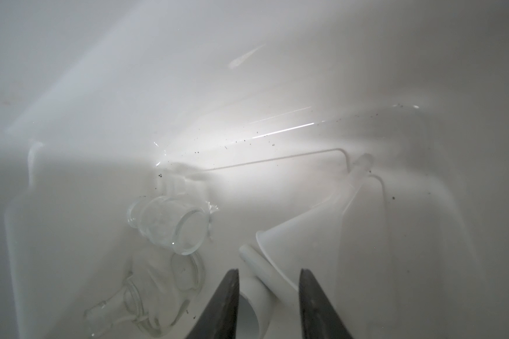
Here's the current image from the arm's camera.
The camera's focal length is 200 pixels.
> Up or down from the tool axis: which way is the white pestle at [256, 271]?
The gripper should go down.
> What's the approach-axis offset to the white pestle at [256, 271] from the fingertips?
About 5.9 cm.
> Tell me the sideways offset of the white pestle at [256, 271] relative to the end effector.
About 1.1 cm left, I think.
